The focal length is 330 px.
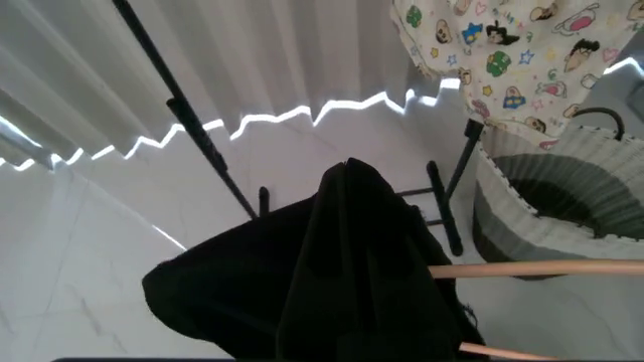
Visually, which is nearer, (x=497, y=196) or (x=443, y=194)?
(x=497, y=196)

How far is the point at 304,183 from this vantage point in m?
1.404

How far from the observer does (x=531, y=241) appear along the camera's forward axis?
0.866m

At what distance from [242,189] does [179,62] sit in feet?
1.837

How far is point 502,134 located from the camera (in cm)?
94.9

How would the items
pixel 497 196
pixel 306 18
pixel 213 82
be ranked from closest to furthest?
pixel 497 196, pixel 306 18, pixel 213 82

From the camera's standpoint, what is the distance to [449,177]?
52.64 inches

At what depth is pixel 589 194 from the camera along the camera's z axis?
40.21 inches

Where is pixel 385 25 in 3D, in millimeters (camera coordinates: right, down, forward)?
(252, -604, 1238)

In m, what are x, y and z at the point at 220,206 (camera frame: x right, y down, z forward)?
(-0.419, 0.098, 1.377)

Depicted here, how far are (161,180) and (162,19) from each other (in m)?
0.687

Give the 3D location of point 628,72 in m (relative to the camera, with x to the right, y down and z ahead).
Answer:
(1.447, -0.521, 1.515)

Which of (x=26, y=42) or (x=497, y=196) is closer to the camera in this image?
(x=497, y=196)

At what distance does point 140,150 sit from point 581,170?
1766 millimetres

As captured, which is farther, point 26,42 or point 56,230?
point 56,230

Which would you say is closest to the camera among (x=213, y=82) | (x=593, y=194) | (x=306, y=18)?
(x=593, y=194)

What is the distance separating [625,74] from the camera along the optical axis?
1.515 metres

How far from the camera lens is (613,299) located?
105.6cm

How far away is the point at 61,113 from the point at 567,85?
5.720 ft

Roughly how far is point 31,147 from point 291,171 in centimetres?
120.6

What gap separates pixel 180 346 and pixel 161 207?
22.65 inches

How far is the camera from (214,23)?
45.14 inches

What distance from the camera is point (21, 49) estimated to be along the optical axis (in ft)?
3.653
